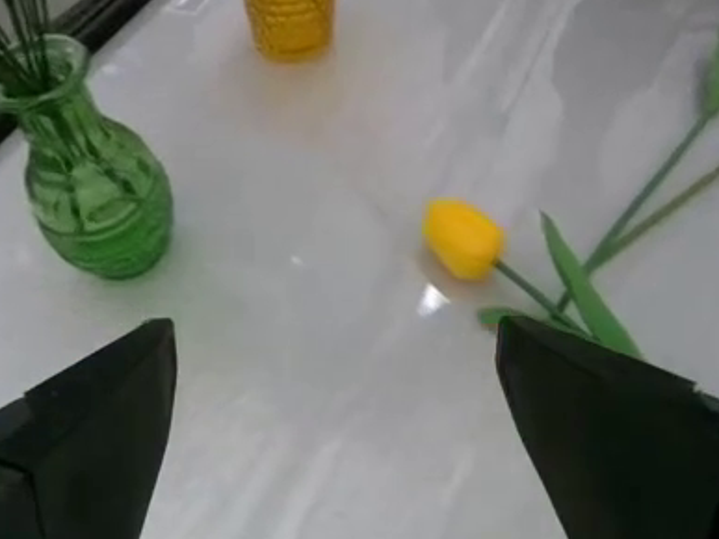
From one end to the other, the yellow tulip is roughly 4.7cm.
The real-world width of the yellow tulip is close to 3.3cm.
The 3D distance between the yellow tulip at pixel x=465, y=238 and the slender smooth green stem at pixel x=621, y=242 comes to 9.4cm.
